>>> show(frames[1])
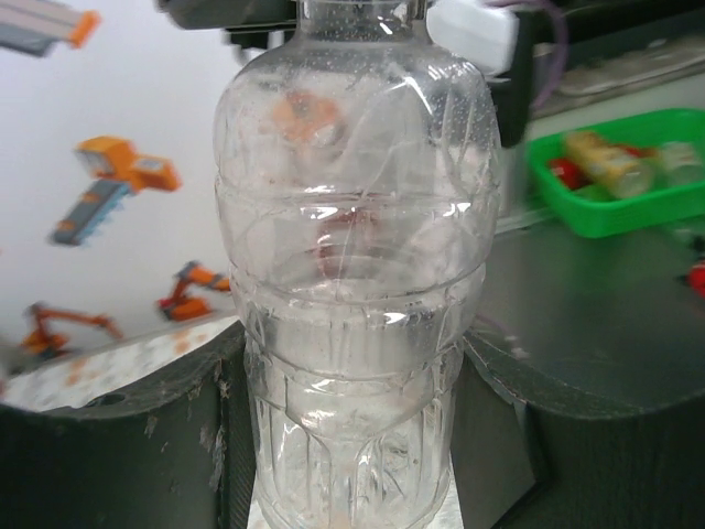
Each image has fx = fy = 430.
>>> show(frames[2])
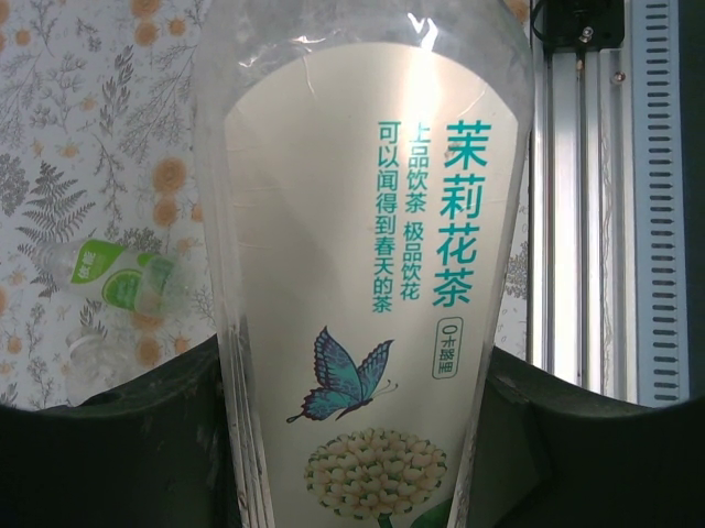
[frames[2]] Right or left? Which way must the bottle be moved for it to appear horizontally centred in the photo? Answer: Right.
